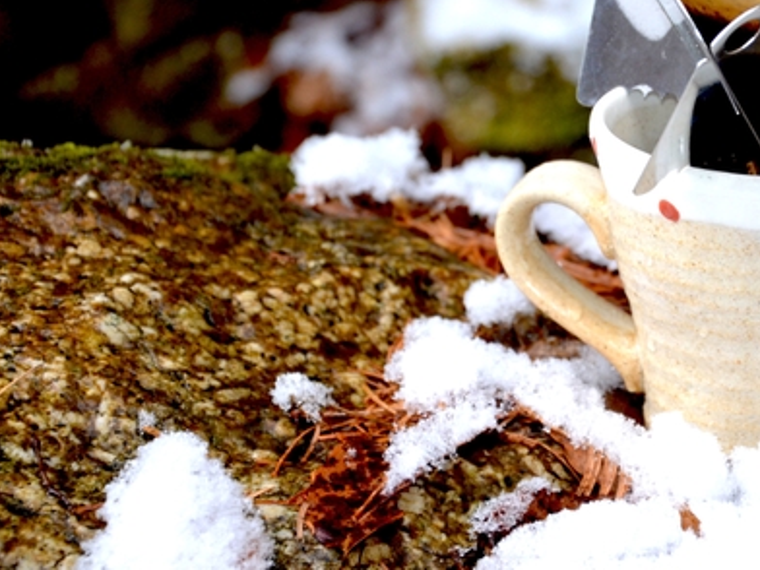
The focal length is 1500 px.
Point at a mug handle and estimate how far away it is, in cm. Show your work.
Location: (553, 276)
Endpoints: (530, 171), (629, 390)
Size in the image = √((629 − 530)² + (390 − 171)²) = 240 px
Physical size ≈ 6.7 cm
Depth = focal length × physical size ÷ size in the image = 1500 × 6.7 ÷ 240 = 41.9 cm
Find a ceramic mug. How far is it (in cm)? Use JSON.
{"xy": [729, 272], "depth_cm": 36.9}
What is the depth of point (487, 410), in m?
0.407
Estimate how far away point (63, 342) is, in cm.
38.0
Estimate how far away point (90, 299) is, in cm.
39.8
